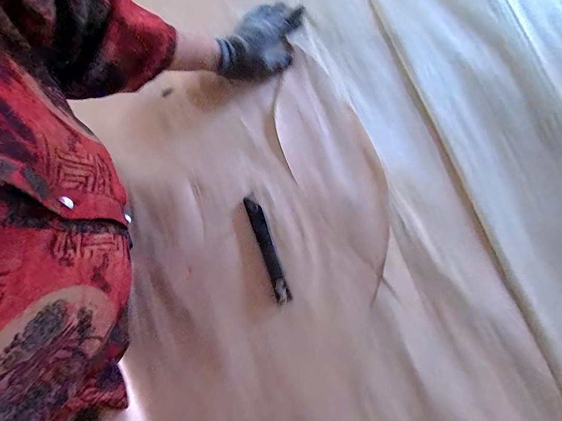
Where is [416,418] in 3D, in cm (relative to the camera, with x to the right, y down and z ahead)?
(17.6, 27.0, 38.5)

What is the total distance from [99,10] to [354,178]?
1.241ft

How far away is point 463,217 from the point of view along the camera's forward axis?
45.0cm

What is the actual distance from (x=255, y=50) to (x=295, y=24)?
10.2 centimetres

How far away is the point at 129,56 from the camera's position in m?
0.36

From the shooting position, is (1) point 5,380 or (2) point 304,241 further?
(2) point 304,241

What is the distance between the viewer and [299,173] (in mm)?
456

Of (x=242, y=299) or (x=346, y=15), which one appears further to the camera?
(x=346, y=15)

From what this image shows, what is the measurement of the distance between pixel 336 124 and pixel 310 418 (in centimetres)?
42.2

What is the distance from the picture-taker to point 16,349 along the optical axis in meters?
0.19

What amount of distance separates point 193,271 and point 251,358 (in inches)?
5.72

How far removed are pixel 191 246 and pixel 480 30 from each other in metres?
0.64

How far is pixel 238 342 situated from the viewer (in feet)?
1.34

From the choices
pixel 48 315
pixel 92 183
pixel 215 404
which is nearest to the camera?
pixel 48 315

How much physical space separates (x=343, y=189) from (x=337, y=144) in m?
0.07

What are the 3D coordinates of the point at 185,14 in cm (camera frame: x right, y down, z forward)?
(-21.3, -43.6, 65.8)

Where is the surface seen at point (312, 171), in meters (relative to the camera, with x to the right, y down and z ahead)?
(0.048, -0.060, 0.459)

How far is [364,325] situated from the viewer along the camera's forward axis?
41.0 centimetres

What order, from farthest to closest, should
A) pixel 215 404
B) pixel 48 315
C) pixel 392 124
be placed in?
pixel 392 124 → pixel 215 404 → pixel 48 315

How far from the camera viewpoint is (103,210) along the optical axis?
275mm

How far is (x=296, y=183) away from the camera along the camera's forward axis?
17.86 inches

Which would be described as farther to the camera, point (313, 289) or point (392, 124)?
point (392, 124)

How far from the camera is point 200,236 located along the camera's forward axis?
0.45 meters
